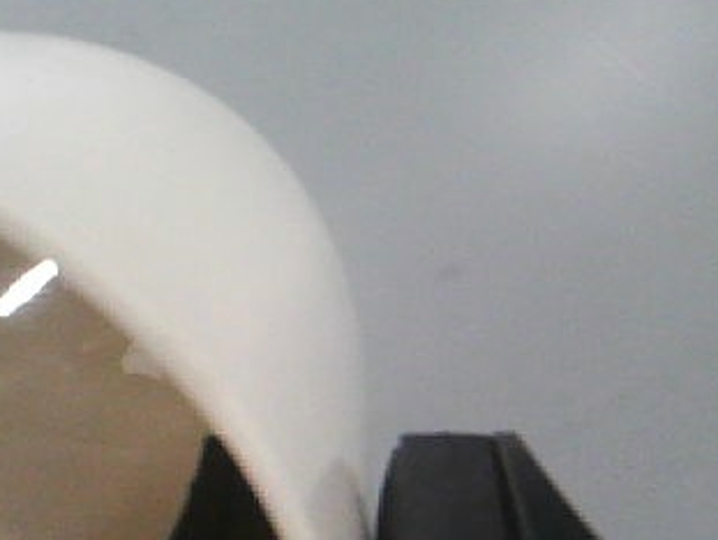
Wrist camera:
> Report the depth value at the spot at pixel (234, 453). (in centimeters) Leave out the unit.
9.6
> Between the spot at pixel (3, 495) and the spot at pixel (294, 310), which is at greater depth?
spot at pixel (3, 495)
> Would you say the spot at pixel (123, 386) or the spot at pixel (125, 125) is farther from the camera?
spot at pixel (123, 386)
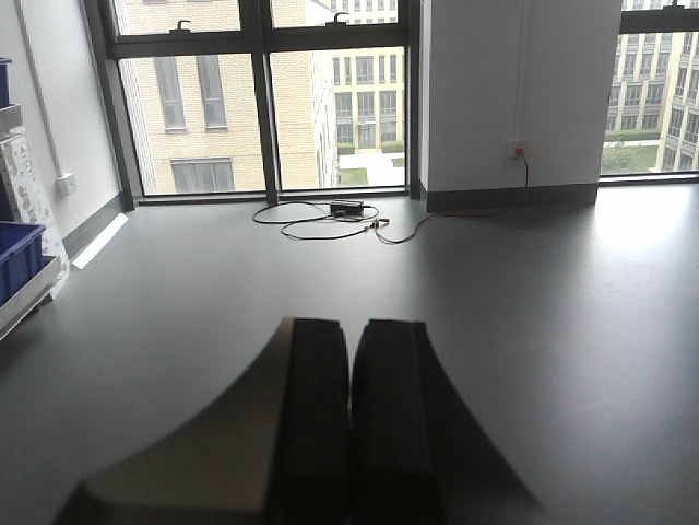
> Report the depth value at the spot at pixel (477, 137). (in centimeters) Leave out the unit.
294.0
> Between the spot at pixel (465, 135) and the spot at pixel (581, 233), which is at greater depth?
spot at pixel (465, 135)
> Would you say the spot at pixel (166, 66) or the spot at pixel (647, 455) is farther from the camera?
spot at pixel (166, 66)
